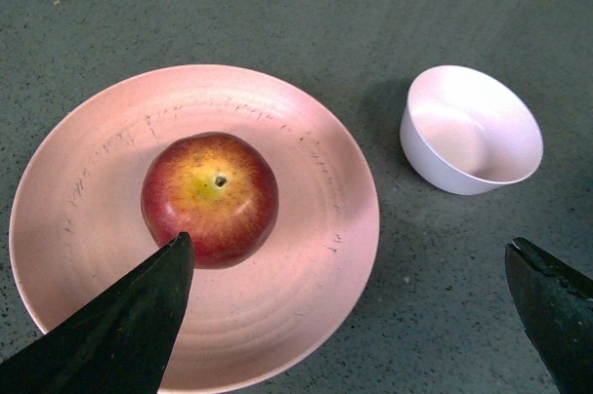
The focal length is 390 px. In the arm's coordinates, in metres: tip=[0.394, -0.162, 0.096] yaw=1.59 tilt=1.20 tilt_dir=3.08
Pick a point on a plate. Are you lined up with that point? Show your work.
Plate: pixel (259, 313)
Where the gripper would land if lowered straight down: (271, 362)
Offset right in the picture ≈ -0.007 m
Offset up in the picture ≈ 0.030 m
Picture right, in the arm's axes = (cos(yaw), sin(yaw)) = (cos(1.59), sin(1.59)) = (-0.019, 1.000)
Picture up, in the arm's axes = (-sin(yaw), cos(yaw)) = (-1.000, -0.019)
Move = offset right × picture right + offset up × picture up = -0.007 × (-0.019, 1.000) + 0.030 × (-1.000, -0.019) = (-0.030, -0.008) m
Target = tip + move = (0.394, -0.162) + (-0.030, -0.008) = (0.364, -0.170) m
Length of the move = √((-0.030)² + (-0.008)²) = 0.031 m
Lined up (within 0.02 m)? 0.031 ≥ 0.02, so no
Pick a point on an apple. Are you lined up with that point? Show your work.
Apple: pixel (209, 188)
Where the gripper would land if lowered straight down: (271, 362)
Offset right in the picture ≈ -0.045 m
Offset up in the picture ≈ 0.069 m
Picture right, in the arm's axes = (cos(yaw), sin(yaw)) = (cos(1.59), sin(1.59)) = (-0.019, 1.000)
Picture up, in the arm's axes = (-sin(yaw), cos(yaw)) = (-1.000, -0.019)
Move = offset right × picture right + offset up × picture up = -0.045 × (-0.019, 1.000) + 0.069 × (-1.000, -0.019) = (-0.068, -0.046) m
Target = tip + move = (0.394, -0.162) + (-0.068, -0.046) = (0.326, -0.208) m
Length of the move = √((-0.068)² + (-0.046)²) = 0.082 m
Lined up (within 0.02 m)? 0.082 ≥ 0.02, so no
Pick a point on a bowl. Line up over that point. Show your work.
Bowl: pixel (470, 137)
Where the gripper would land if lowered straight down: (271, 362)
Offset right in the picture ≈ 0.171 m
Offset up in the picture ≈ 0.199 m
Picture right, in the arm's axes = (cos(yaw), sin(yaw)) = (cos(1.59), sin(1.59)) = (-0.019, 1.000)
Picture up, in the arm's axes = (-sin(yaw), cos(yaw)) = (-1.000, -0.019)
Move = offset right × picture right + offset up × picture up = 0.171 × (-0.019, 1.000) + 0.199 × (-1.000, -0.019) = (-0.202, 0.167) m
Target = tip + move = (0.394, -0.162) + (-0.202, 0.167) = (0.192, 0.005) m
Length of the move = √((-0.202)² + 0.167²) = 0.262 m
Lined up to begin with (within 0.02 m)? 0.262 ≥ 0.02, so no
